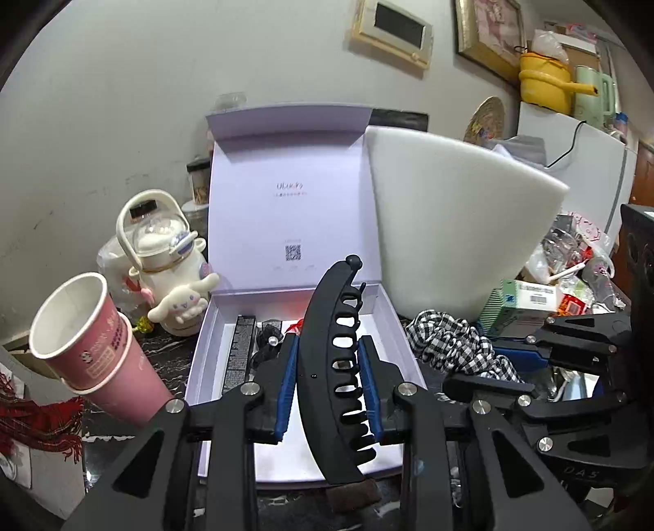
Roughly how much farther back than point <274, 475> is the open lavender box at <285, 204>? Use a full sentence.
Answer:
Seen from the camera, the open lavender box at <285, 204> lies further off than point <274, 475> by about 13.2 cm.
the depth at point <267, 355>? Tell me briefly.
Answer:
Along the camera's viewing axis, point <267, 355> is 26.3 cm out.
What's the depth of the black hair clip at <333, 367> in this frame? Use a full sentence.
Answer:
Measured from the camera, the black hair clip at <333, 367> is 10.8 cm away.
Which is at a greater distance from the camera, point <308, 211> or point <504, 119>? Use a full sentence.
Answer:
Measured from the camera, the farther of point <308, 211> and point <504, 119> is point <504, 119>.
